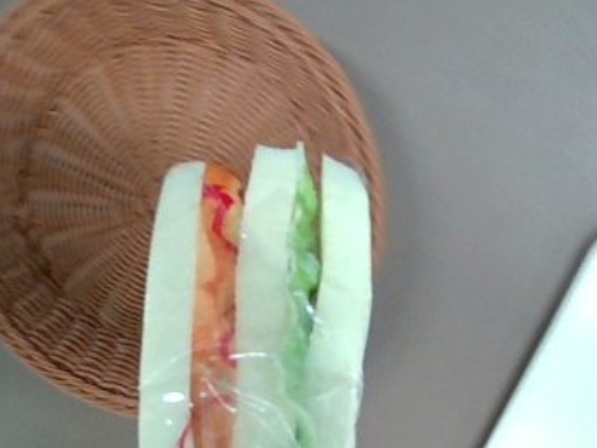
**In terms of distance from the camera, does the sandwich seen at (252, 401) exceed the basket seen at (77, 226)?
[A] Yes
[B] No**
[B] No

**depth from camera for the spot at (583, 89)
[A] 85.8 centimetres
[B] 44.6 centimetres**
[B] 44.6 centimetres

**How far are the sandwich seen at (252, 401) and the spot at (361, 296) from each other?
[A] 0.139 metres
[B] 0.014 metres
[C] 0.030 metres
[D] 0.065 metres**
[C] 0.030 metres

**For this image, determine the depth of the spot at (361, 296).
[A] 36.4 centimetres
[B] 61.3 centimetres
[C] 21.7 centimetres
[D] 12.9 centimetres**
[D] 12.9 centimetres

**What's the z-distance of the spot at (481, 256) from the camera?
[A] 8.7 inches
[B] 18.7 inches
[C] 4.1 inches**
[B] 18.7 inches

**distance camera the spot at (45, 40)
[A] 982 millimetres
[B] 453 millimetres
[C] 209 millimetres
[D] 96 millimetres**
[B] 453 millimetres

